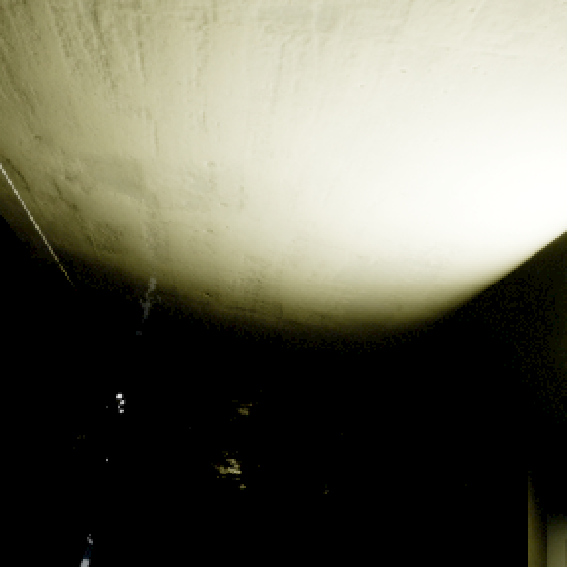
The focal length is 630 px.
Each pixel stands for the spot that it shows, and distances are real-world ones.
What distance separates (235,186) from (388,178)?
2.85ft

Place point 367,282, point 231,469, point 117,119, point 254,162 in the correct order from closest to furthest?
point 117,119, point 254,162, point 367,282, point 231,469

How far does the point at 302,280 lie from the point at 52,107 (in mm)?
2548

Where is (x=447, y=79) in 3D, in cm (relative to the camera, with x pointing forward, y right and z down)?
(266, 63, -82)

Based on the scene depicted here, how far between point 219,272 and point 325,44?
9.59 ft

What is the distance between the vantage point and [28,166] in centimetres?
383

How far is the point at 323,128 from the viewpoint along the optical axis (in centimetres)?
308

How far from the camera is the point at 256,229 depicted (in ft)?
14.1

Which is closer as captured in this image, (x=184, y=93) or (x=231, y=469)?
(x=184, y=93)

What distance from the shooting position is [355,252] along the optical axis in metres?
4.44

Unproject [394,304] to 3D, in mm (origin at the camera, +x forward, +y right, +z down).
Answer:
(5296, 830, 139)

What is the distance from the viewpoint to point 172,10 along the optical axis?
239cm

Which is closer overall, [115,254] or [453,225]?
[453,225]

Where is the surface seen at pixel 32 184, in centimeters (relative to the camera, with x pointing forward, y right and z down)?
(408, -173, -69)

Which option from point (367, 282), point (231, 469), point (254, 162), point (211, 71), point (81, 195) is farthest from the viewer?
point (231, 469)

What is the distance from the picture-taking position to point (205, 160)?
349cm

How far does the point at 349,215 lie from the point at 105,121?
61.5 inches

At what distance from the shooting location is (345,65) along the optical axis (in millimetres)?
2628

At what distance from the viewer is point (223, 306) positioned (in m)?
6.11

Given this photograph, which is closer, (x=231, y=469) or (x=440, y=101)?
(x=440, y=101)

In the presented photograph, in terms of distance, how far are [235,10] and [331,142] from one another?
3.19 feet

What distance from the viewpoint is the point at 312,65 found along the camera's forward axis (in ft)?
8.68

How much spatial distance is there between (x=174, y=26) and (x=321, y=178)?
4.31 ft
